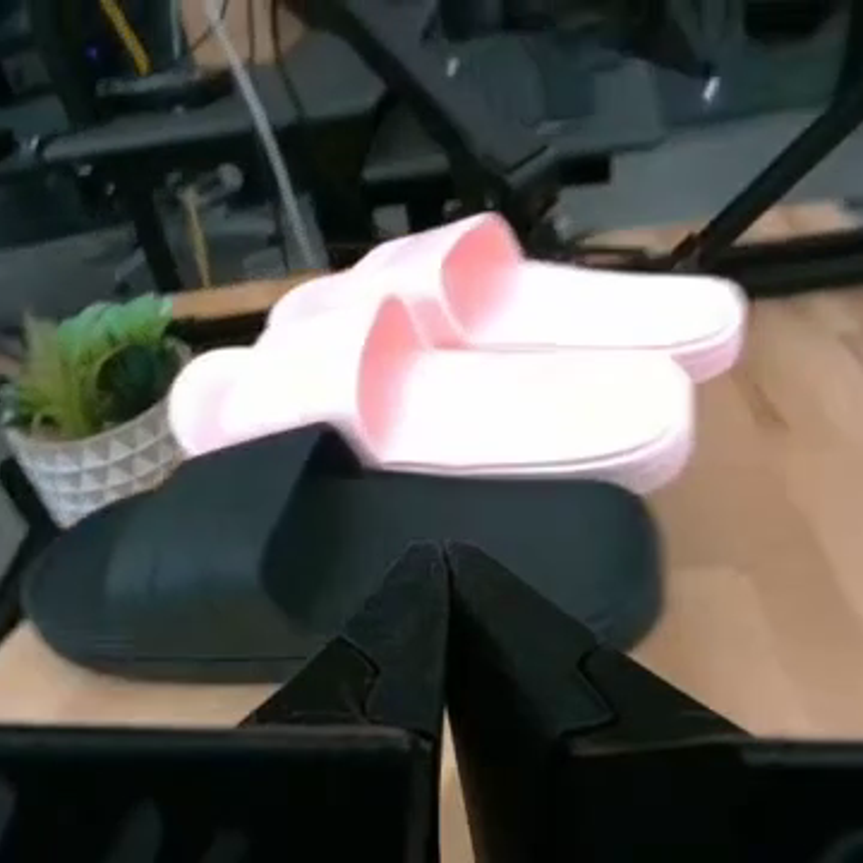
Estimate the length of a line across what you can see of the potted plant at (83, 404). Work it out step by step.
Real size: about 12.4 cm
Edges: (8, 439), (185, 358)
Size in pixels = sqrt((185 - 8)^2 + (439 - 358)^2) = 195 px
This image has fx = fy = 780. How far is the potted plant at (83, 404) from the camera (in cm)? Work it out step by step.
Depth = focal length * real size / size in pixels = 780 * 12.4 / 195 = 49.6 cm
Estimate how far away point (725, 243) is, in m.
0.674
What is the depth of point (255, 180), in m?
1.022
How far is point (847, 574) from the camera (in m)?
0.449
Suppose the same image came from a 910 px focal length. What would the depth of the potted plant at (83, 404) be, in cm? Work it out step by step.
Depth = focal length * real size / size in pixels = 910 * 12.4 / 195 = 57.9 cm
